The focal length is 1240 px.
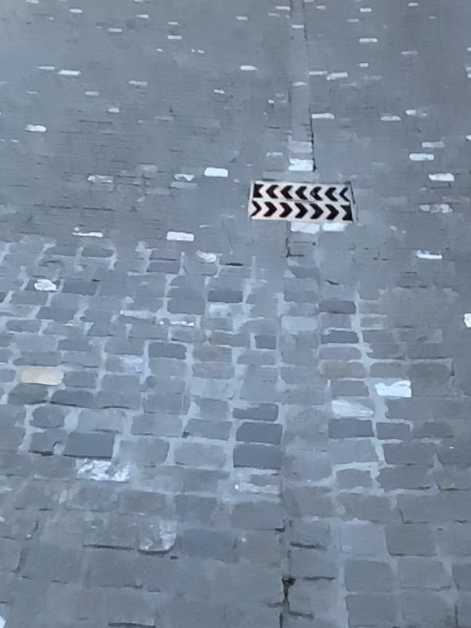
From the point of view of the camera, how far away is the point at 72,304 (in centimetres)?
340

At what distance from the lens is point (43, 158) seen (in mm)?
4734

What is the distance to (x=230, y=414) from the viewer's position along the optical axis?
2848mm

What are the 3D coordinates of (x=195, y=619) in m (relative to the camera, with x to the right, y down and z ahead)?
(-0.07, 0.51, 2.13)

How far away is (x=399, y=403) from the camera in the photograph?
291 cm

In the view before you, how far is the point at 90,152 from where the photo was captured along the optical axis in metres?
4.82

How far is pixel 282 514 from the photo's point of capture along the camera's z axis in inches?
97.0

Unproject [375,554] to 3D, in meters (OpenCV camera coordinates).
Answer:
(0.26, 0.44, 2.33)

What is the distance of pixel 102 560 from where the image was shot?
7.45 feet

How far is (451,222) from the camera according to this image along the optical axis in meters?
4.14

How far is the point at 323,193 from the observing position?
4423 millimetres
